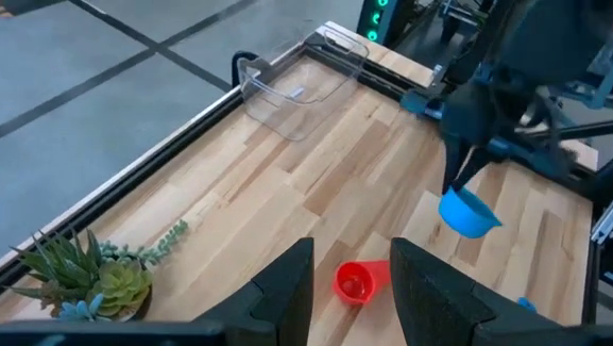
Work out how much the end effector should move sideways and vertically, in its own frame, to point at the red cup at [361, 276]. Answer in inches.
The sideways and vertical offset from the gripper's axis to the red cup at [361, 276] is 1.7 inches to the right and 9.3 inches down.

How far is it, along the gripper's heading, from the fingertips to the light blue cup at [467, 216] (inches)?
9.4 inches ahead.

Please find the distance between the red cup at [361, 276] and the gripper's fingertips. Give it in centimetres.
roughly 42.4 centimetres

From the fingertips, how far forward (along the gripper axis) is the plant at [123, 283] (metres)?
I'd say 0.243 metres.

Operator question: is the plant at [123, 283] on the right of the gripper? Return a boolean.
false

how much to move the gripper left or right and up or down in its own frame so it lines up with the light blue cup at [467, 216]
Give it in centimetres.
Go 14.0 centimetres to the right and 9.1 centimetres down.

